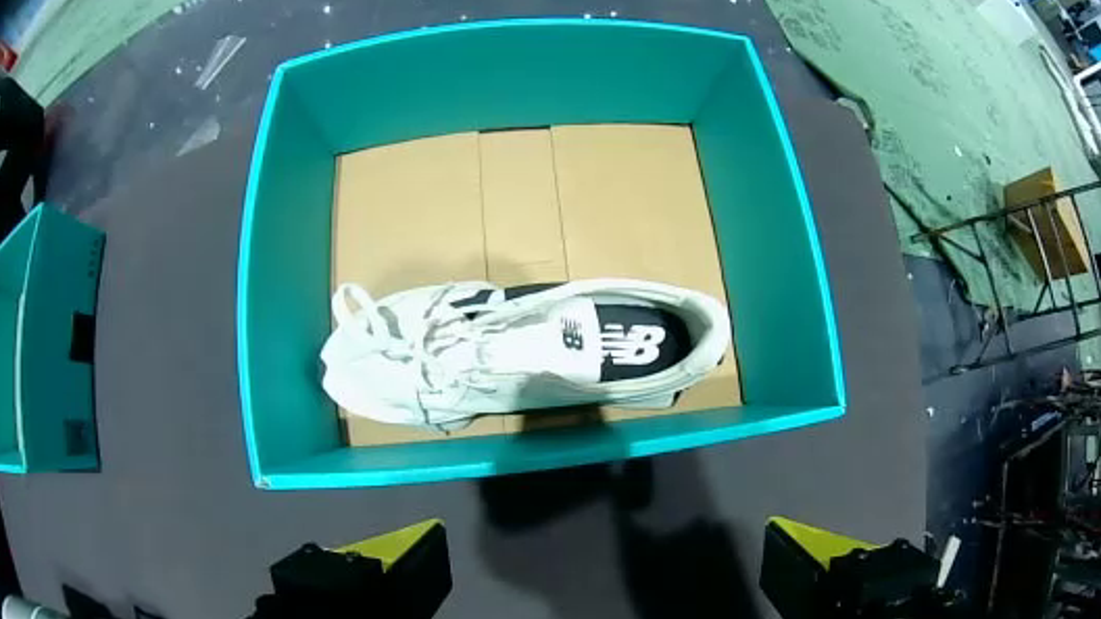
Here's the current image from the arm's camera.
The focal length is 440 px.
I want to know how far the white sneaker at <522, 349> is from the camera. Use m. It's roughly 0.262 m from the lens.
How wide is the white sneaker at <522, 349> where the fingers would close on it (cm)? Something like 7.4 cm.
